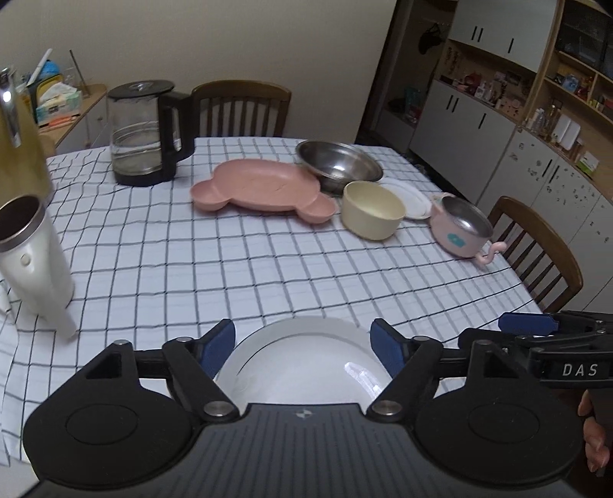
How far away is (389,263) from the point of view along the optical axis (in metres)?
0.442

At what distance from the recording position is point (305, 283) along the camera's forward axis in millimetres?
378

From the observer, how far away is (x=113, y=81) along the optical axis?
0.830 m

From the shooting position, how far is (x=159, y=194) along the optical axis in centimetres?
44.6

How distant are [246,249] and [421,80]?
3149 mm

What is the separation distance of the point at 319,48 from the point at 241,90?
40.8 cm

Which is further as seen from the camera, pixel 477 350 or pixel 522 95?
pixel 522 95

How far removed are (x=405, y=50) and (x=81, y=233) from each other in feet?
10.812

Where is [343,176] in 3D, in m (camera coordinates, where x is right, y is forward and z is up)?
(0.089, 0.615, 0.174)

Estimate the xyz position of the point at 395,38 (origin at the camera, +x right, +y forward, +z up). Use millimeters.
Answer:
(988, 2301, 2326)

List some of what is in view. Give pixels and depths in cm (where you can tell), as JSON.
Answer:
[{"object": "pink bear-shaped tray", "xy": [261, 190], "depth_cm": 50.9}, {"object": "large white plate", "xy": [303, 360], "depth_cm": 28.2}, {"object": "steel bowl", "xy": [339, 165], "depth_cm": 62.5}, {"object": "pink handled bowl", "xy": [460, 228], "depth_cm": 44.4}, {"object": "white steel-rimmed cup", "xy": [32, 253]}, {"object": "cream bowl", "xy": [372, 209]}]

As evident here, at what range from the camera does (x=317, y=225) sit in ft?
1.549

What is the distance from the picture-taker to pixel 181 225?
407 millimetres

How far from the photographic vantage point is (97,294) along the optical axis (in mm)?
290

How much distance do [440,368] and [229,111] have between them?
4.334 ft

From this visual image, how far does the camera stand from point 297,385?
265 mm

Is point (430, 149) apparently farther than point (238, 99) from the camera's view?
Yes

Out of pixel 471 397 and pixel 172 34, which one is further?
pixel 172 34
